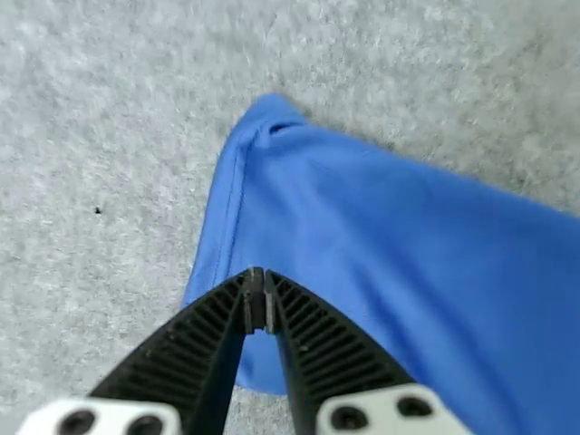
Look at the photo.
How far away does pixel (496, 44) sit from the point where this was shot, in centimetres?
Approx. 20.0 cm

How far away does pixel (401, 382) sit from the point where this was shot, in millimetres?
Approx. 82 mm

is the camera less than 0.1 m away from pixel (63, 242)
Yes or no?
No

